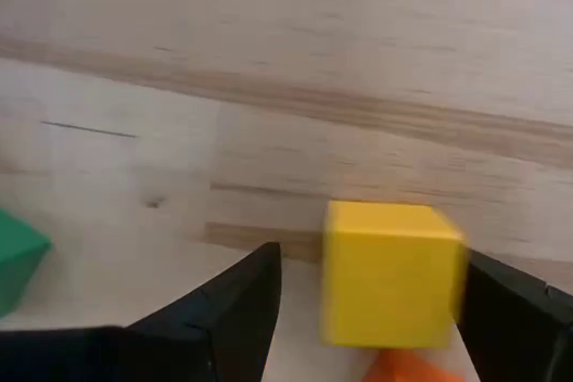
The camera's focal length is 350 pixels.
**Which edge of the image, left or right, should be trimmed inward to remove the green block at pixel (14, 245) while keeping the yellow block at pixel (395, 258)?**
left

**In the camera view, does sliding the yellow block at pixel (395, 258) away from the green block at pixel (14, 245) mean moving it right or left?**
right

